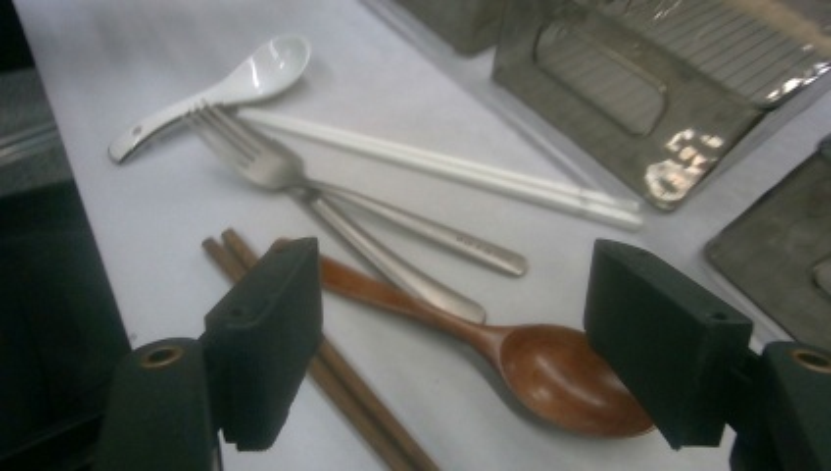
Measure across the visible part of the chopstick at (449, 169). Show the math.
True size: about 24.6 cm
Edge pixels: (241, 117), (642, 217)
Size in pixels = sqrt((642 - 241)^2 + (217 - 117)^2) = 413 px
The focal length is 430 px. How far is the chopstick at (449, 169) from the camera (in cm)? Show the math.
Depth = focal length * true size / size in pixels = 430 * 24.6 / 413 = 25.6 cm
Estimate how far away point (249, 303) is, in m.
0.070
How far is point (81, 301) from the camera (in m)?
0.235
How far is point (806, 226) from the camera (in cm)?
17.3
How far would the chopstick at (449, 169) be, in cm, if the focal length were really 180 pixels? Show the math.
Depth = focal length * true size / size in pixels = 180 * 24.6 / 413 = 10.7 cm
